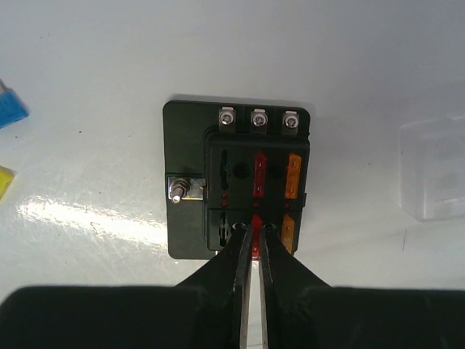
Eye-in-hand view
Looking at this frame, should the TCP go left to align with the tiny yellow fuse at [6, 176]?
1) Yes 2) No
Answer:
1
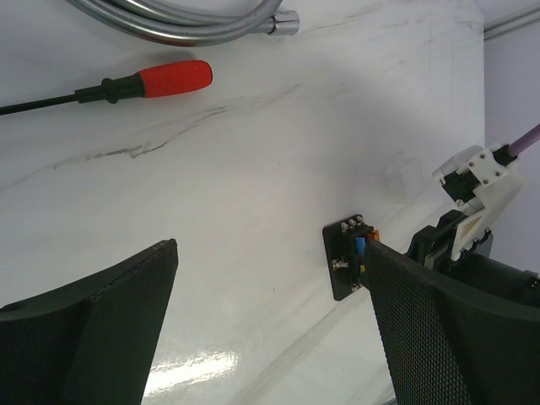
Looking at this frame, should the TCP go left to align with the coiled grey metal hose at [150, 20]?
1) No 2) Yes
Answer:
2
